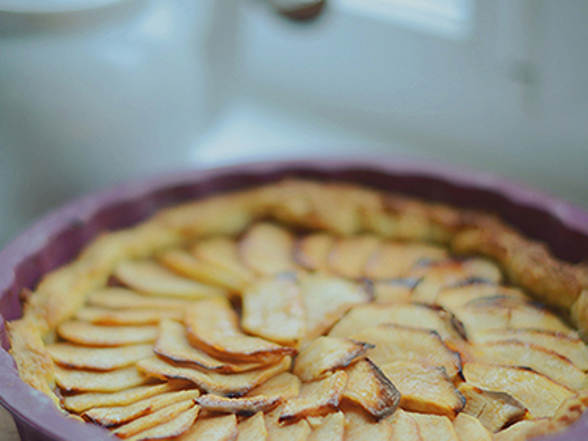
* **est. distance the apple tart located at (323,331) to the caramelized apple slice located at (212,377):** 0.057 m.
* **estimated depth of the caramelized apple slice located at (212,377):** 0.538 m.
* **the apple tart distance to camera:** 0.565 m.
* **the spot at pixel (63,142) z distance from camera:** 0.619 m.
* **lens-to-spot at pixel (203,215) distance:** 0.635 m.
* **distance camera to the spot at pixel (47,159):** 0.621 m.
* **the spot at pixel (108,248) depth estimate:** 0.609 m.
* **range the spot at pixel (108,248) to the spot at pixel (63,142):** 0.056 m.
